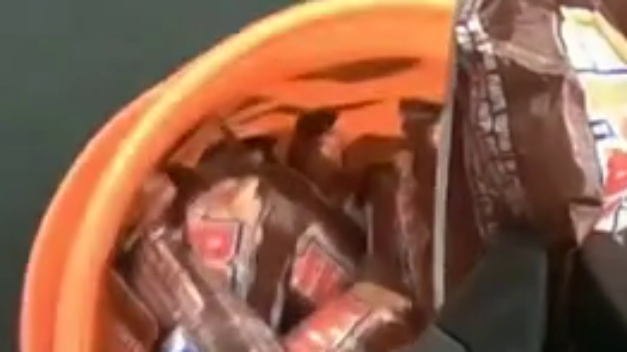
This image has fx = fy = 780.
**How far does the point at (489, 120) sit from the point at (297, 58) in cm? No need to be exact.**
approx. 10 cm

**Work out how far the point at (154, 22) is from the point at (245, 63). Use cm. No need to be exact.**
approx. 11 cm

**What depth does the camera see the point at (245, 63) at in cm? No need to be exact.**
approx. 17 cm

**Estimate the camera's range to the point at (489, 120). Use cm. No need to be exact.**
approx. 10 cm

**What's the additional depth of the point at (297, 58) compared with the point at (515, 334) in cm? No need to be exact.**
approx. 12 cm

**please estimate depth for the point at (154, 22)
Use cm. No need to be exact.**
approx. 27 cm

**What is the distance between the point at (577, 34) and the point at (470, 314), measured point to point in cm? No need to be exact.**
approx. 4 cm

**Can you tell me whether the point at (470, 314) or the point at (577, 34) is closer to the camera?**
the point at (470, 314)

